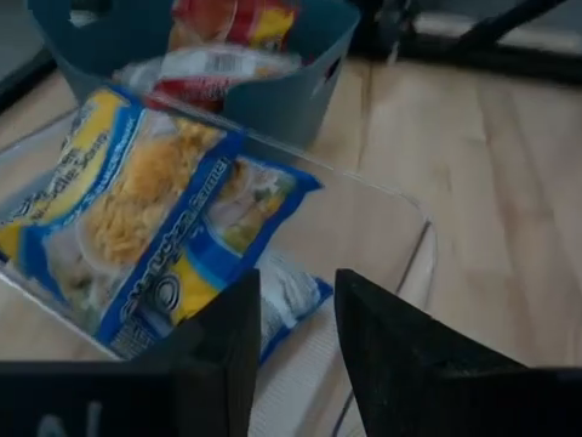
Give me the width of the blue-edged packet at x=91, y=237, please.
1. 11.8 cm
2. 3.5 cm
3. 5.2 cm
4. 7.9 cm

1.

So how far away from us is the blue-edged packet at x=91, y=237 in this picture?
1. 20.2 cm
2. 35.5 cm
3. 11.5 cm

1.

